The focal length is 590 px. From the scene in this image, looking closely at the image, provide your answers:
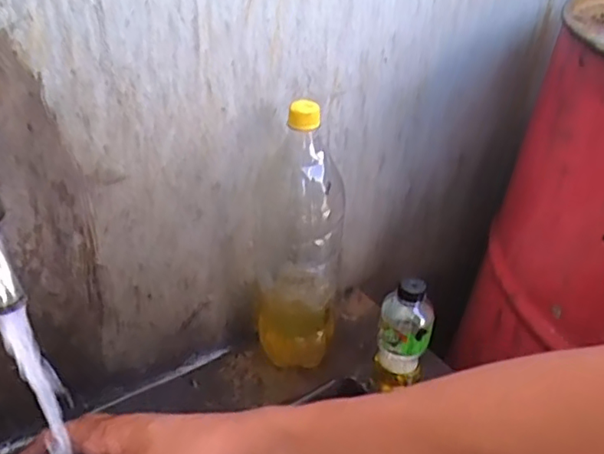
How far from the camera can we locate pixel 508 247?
0.735 m

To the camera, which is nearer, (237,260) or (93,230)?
(93,230)

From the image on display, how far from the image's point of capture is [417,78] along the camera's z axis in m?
0.725

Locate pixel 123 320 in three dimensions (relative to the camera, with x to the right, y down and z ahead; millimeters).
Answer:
(-191, 100, 635)

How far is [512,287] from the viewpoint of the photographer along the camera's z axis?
720 mm

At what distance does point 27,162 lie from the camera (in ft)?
1.595

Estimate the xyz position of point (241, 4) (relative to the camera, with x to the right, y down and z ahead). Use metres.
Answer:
(-0.054, -0.200, 0.533)

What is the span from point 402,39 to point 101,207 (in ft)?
1.255

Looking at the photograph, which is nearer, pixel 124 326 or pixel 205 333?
pixel 124 326

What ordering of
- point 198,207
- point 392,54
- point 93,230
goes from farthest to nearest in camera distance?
point 392,54 → point 198,207 → point 93,230

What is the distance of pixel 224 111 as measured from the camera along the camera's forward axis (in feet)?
1.889

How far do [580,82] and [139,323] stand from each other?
521 mm

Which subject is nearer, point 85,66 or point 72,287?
point 85,66

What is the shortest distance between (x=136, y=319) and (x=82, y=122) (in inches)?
9.46

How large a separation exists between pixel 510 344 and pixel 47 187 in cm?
54.0

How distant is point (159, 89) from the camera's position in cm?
52.2

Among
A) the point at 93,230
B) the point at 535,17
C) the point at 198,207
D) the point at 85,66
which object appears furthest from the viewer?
the point at 535,17

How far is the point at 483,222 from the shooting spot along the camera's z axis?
35.95 inches

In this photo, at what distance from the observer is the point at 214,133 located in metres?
0.581

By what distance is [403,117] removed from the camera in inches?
29.28

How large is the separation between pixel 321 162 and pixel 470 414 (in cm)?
32.9

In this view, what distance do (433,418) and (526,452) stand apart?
0.158 ft

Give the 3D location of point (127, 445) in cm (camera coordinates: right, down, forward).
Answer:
(-11.0, 13.8, 37.5)
